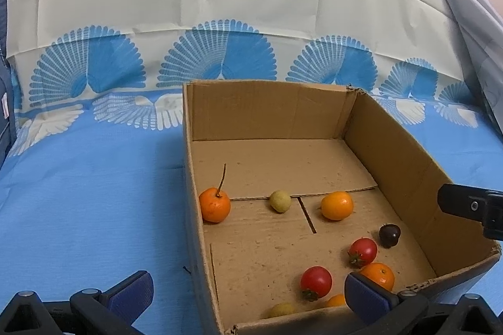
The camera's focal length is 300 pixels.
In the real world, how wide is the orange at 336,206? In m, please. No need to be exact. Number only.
0.04

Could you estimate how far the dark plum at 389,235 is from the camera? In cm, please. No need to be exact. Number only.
33

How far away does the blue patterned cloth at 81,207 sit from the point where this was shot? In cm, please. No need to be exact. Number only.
37

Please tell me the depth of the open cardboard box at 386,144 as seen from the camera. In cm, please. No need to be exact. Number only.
39

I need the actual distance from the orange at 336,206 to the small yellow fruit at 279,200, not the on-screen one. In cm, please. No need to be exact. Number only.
7

